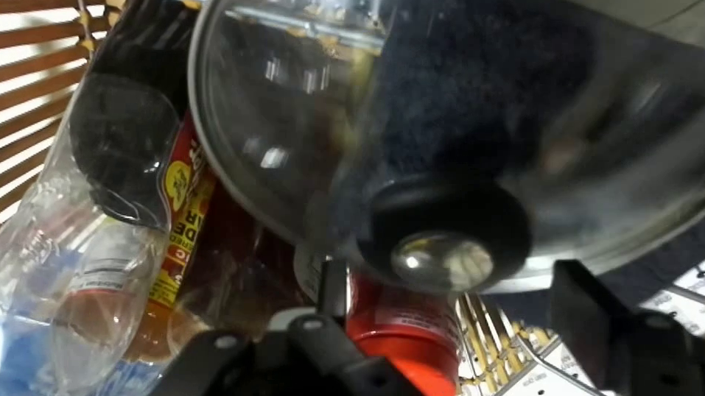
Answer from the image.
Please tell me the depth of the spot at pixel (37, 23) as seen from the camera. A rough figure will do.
~25 centimeters.
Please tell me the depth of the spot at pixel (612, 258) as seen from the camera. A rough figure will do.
~18 centimeters.
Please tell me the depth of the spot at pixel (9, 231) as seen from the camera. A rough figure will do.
~17 centimeters.
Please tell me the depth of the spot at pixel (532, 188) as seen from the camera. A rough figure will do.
~17 centimeters.
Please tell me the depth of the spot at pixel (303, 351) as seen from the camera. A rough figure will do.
~11 centimeters.
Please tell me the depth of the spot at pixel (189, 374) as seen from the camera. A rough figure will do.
~10 centimeters.
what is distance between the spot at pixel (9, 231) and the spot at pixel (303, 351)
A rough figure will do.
~12 centimeters.
